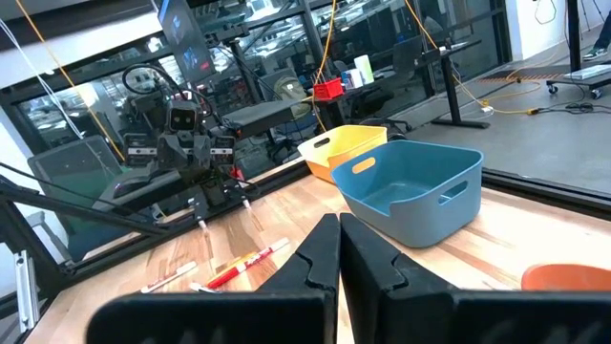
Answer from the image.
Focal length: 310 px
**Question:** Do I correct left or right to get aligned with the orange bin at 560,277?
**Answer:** right

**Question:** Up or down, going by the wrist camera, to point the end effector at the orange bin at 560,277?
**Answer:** down

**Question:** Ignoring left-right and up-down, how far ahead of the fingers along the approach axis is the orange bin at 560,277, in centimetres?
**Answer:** 7.4

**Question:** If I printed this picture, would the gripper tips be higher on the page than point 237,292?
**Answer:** yes

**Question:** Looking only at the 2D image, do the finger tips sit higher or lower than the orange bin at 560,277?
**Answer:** higher

